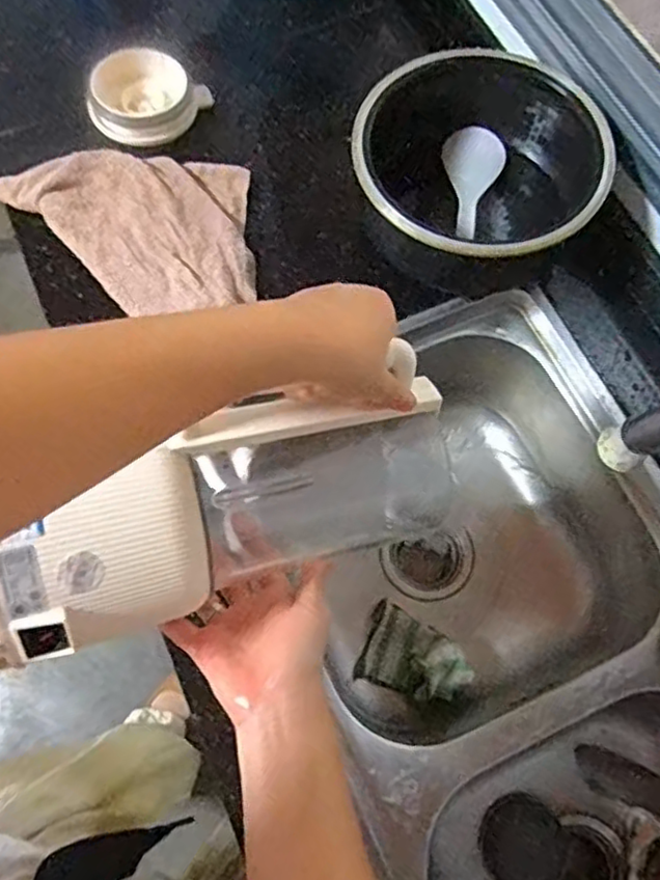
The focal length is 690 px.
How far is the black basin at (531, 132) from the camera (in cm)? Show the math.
Edge pixels: (350, 153), (616, 153)
True size ≈ 26.4 cm
Size in the image = 616 - 350 = 266 px
Depth = focal length * true size / size in the image = 690 * 26.4 / 266 = 68.5 cm
